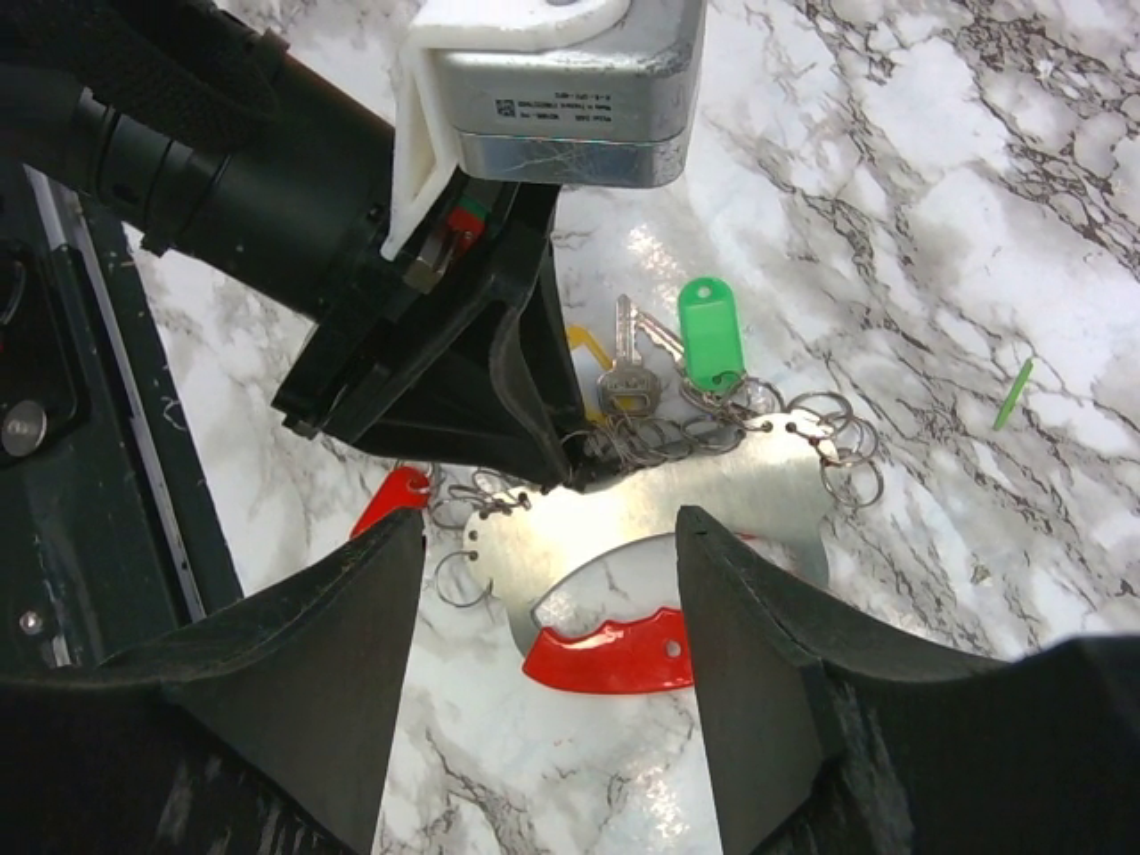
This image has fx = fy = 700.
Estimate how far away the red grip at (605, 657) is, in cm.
25.7
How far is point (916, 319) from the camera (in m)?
0.261
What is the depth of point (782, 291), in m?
0.277
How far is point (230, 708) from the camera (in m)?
0.066
